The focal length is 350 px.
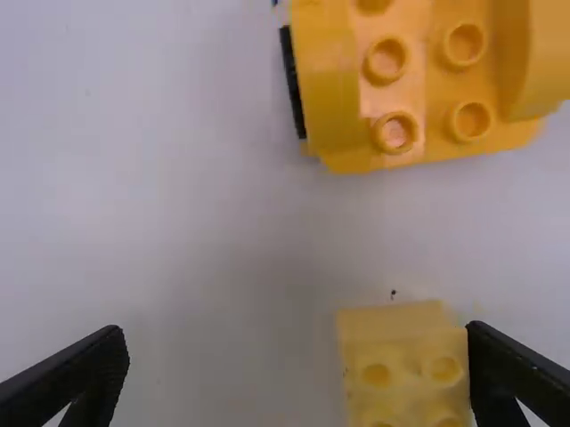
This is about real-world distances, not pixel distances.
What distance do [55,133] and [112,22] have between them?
0.036 m

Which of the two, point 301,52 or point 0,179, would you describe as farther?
point 0,179

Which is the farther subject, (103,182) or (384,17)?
(103,182)

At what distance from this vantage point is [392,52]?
7.2cm

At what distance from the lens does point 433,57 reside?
0.242 ft

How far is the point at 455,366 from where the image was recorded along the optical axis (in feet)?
0.275

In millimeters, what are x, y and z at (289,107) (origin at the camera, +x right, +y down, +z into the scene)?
(-1, -31, 97)

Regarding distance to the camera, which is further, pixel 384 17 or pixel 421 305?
pixel 421 305

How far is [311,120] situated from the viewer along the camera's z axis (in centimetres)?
7.1

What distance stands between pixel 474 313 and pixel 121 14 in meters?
0.134

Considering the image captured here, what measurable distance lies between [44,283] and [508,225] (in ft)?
0.468

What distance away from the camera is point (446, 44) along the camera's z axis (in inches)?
2.77

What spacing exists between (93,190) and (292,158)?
0.061m

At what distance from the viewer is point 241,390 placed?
0.366ft

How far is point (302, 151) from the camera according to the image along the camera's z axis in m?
0.095

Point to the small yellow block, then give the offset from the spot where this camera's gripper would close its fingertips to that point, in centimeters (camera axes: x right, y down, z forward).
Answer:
(405,342), offset (2.7, -0.4, -1.1)

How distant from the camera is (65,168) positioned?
10.4 cm

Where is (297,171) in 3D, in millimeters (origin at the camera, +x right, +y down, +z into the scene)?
(1, -13, 100)
